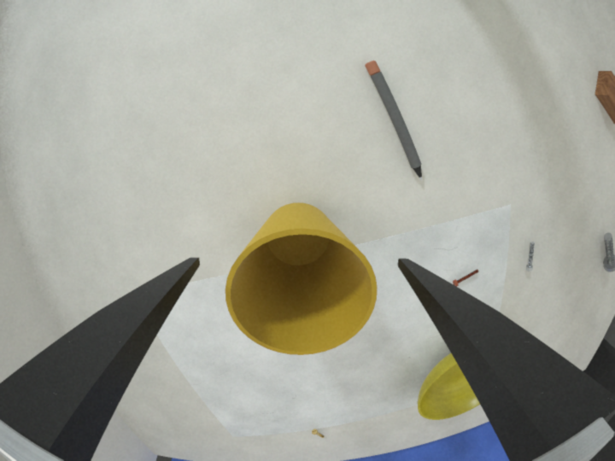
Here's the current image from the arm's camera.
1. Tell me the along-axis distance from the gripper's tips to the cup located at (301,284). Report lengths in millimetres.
Approx. 80 millimetres.
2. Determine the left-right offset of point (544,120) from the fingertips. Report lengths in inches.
10.3 inches right, more or less.
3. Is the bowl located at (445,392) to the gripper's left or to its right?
For the bowl located at (445,392), it's right.
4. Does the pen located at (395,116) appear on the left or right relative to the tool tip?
That's right.
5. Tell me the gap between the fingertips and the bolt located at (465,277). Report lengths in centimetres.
Close to 21.8 centimetres.
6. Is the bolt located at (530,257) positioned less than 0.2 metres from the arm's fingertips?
Nope
